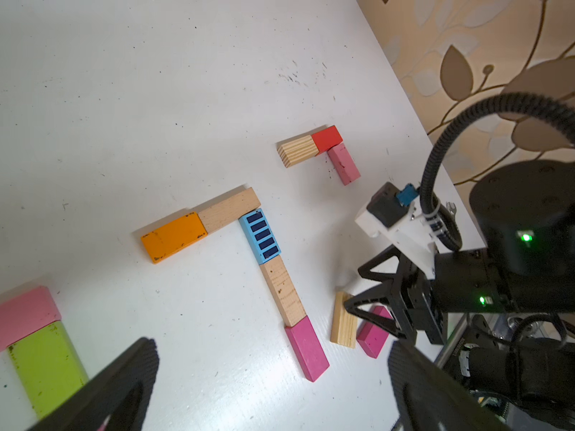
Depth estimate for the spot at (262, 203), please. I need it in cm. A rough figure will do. roughly 31 cm
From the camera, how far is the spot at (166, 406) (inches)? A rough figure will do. roughly 8 in
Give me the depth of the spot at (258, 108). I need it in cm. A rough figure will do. roughly 35 cm
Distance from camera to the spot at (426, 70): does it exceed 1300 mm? no
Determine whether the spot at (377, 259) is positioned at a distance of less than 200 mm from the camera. no
